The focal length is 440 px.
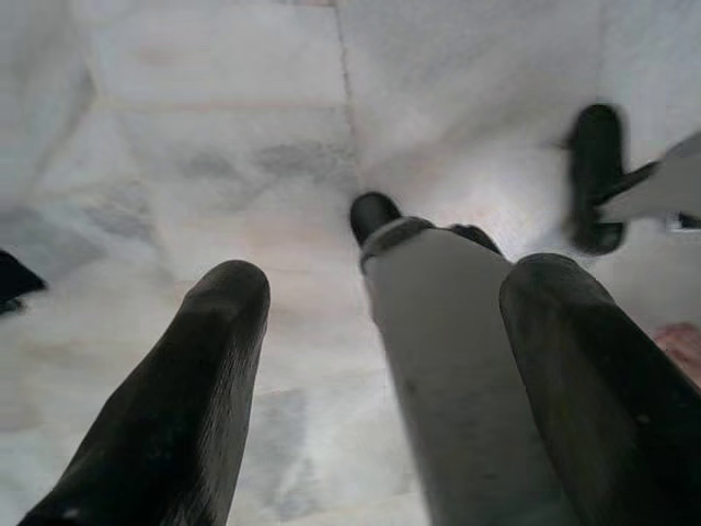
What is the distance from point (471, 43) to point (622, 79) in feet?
0.643

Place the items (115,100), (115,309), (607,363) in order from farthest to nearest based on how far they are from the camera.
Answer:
(115,309) → (115,100) → (607,363)

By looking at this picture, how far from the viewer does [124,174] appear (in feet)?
1.765

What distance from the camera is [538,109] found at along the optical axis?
541mm

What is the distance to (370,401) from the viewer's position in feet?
2.073

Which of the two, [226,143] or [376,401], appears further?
[376,401]

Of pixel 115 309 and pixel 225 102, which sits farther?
pixel 115 309

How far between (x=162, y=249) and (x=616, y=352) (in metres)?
0.576

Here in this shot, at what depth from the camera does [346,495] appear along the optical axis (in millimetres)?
673

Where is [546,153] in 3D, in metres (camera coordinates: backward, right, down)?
(-0.556, 0.243, -0.146)

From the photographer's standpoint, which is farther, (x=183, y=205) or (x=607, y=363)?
(x=183, y=205)

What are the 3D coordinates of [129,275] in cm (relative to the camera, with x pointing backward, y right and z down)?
(-57.2, -29.6, 0.9)

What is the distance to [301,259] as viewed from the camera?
0.574 meters

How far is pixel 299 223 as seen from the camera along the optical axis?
0.562 metres

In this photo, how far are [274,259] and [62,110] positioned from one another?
30.7 centimetres

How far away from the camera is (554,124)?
21.54 inches

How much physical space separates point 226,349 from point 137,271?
567 millimetres

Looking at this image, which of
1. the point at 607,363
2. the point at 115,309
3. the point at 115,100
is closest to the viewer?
the point at 607,363

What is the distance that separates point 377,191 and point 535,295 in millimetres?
480

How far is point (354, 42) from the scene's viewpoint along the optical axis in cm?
51.0

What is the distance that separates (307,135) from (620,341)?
1.667 feet

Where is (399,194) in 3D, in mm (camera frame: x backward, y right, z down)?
(-559, 57, -94)

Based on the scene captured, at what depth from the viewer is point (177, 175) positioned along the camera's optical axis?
54.1 cm
